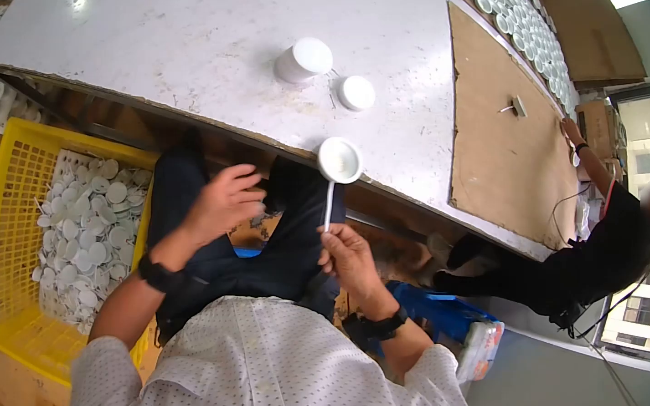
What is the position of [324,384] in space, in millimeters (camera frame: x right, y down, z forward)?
(4, 167, 218)

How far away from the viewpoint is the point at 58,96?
1.959ft

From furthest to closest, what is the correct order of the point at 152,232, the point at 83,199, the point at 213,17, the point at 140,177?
the point at 140,177
the point at 83,199
the point at 152,232
the point at 213,17

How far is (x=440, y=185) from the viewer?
1.749 ft

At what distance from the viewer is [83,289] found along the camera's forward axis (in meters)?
0.609

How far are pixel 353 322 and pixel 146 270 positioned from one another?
1.094ft

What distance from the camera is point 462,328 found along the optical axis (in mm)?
908

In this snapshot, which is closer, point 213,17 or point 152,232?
point 213,17

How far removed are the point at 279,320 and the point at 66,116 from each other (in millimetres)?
1039

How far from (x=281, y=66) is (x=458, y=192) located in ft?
1.404

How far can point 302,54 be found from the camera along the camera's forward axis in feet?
1.182

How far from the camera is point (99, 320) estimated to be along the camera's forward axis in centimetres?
24.8

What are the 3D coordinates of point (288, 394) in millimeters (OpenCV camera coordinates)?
(-25, 158, 189)

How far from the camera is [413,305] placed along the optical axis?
44.88 inches

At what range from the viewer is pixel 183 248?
32.6 cm

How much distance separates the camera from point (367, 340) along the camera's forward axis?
17.01 inches

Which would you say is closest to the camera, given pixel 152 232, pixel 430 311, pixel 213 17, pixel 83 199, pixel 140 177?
pixel 213 17

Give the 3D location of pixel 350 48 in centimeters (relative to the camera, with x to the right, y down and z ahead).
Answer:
(5.5, -28.5, 46.2)

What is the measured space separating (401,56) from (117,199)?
0.899 m

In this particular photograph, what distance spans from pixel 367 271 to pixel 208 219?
0.777 feet

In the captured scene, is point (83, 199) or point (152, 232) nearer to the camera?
point (152, 232)

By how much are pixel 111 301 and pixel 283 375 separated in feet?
0.783

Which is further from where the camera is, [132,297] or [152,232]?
[152,232]
